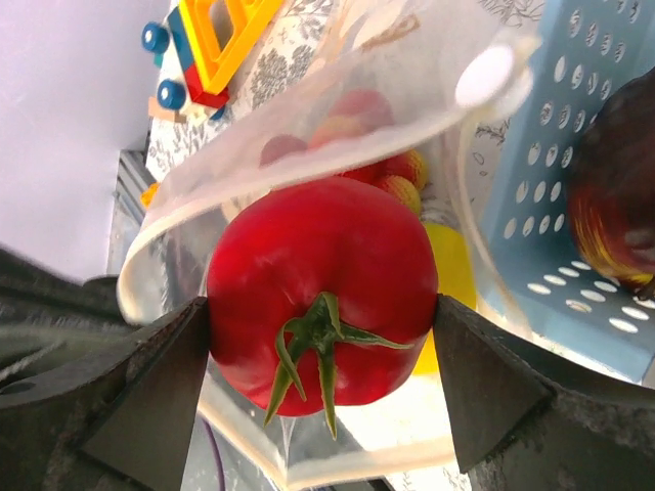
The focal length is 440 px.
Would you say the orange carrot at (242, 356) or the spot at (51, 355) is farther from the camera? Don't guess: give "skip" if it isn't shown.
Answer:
skip
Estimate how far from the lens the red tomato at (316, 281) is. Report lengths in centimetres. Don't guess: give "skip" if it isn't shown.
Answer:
12.4 centimeters
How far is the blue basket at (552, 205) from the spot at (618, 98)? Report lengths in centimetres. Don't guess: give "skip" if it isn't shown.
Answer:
4.5 centimeters
